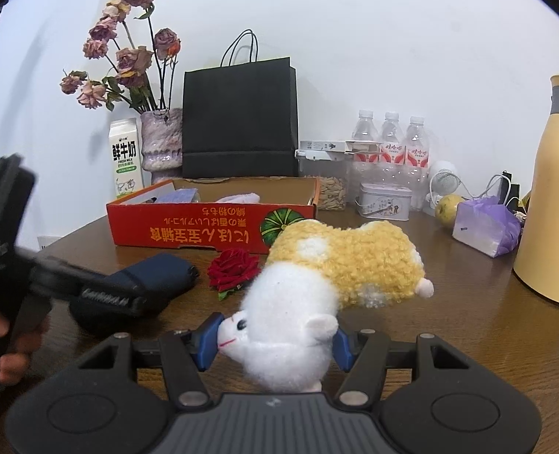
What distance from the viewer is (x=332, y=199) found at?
56.4 cm

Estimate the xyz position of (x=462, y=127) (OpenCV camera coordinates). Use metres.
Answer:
(0.460, -0.264, 0.545)

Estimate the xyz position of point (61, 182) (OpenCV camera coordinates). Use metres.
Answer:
(-0.850, -0.203, 0.814)

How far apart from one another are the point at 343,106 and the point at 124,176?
0.546 m

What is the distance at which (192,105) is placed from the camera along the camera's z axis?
552 mm

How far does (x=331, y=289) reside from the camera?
0.132 metres

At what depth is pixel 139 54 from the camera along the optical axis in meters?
0.439

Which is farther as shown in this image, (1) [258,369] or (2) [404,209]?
(2) [404,209]

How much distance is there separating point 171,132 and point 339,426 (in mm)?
649

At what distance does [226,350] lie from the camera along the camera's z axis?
0.110 metres

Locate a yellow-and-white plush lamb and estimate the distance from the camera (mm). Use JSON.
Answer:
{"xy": [333, 268], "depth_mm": 139}

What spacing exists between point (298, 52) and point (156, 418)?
0.711 meters

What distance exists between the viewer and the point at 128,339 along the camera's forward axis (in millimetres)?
78

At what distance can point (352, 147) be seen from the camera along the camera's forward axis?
484 millimetres

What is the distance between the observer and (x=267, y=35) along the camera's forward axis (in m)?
0.567

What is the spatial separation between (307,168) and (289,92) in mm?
163

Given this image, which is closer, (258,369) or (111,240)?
(258,369)

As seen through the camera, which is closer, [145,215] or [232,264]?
[232,264]
